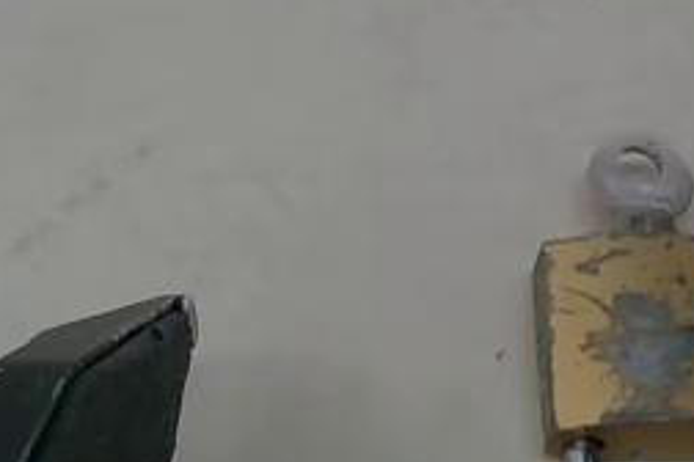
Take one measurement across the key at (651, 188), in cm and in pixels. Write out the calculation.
True size ≈ 1.3 cm
Edge pixels: (590, 188), (692, 188)
Apparent size = 692 - 590 = 102 px
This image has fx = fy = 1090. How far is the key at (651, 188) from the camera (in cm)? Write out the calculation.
Depth = focal length * true size / apparent size = 1090 * 1.3 / 102 = 13.9 cm
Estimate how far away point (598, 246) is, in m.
0.123
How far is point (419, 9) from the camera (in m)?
0.156
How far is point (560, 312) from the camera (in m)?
0.118
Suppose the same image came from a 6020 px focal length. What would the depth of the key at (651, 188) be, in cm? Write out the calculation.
Depth = focal length * true size / apparent size = 6020 * 1.3 / 102 = 76.7 cm
